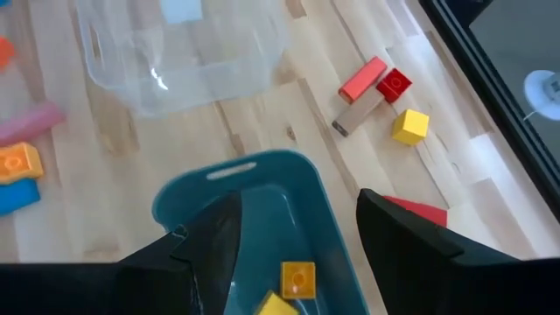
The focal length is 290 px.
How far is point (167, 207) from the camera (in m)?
0.25
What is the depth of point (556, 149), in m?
1.40
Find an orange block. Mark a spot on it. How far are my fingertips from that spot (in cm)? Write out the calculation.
Where the fingertips would meet: at (305, 204), depth ≈ 10.9 cm
Orange block: at (297, 279), depth ≈ 27.5 cm
Ahead = object depth − fingertip depth = 27.5 − 10.9 = 16.6 cm
Right of the fingertips ≈ 0.9 cm
Down from the fingertips ≈ 10.2 cm
Straight-line distance = √(ahead² + right² + down²) = √(16.6² + 0.9² + 10.2²) = 19.5 cm
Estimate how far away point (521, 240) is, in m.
0.34
